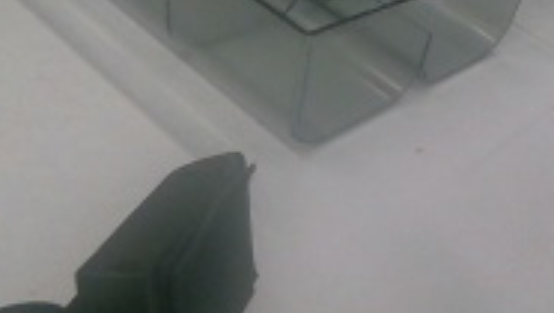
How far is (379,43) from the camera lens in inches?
7.59

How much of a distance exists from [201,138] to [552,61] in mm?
154

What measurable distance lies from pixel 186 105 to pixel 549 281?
12.4 cm

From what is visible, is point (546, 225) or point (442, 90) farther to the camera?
point (442, 90)

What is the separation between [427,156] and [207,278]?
13.8 cm

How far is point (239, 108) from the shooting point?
0.22 m

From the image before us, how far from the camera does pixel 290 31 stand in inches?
6.82

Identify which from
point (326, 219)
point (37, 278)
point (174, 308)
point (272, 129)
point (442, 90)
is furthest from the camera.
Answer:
point (442, 90)

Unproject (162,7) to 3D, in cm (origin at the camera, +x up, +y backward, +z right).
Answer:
(4.9, -22.5, -3.6)

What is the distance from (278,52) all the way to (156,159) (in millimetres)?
47

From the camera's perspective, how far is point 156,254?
7.3cm

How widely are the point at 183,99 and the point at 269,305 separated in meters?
0.08

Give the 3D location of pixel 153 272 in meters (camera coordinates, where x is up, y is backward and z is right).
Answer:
(-0.012, -0.070, -0.012)

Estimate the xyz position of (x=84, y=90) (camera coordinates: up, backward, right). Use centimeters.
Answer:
(2.0, -21.5, -5.8)

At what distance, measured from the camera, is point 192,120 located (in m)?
0.21

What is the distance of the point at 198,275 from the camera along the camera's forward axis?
0.261 feet

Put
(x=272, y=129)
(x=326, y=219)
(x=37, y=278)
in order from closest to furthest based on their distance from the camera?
1. (x=37, y=278)
2. (x=326, y=219)
3. (x=272, y=129)

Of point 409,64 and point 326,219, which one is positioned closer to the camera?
point 326,219

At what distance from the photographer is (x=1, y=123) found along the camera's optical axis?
0.657 feet

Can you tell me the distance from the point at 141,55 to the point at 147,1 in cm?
1.8

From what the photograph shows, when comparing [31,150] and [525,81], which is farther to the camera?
[525,81]

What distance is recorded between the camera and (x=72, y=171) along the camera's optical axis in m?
0.19

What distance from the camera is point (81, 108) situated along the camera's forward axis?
0.683 feet
